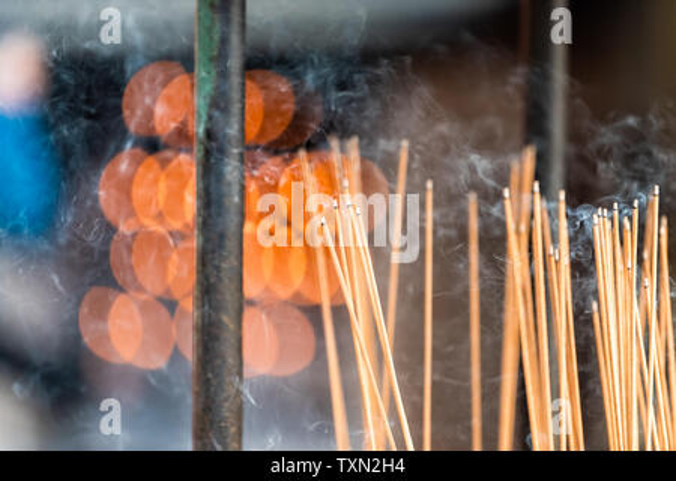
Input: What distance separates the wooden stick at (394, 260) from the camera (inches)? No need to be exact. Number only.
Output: 31
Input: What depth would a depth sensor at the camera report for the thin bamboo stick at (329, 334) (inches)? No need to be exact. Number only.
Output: 31
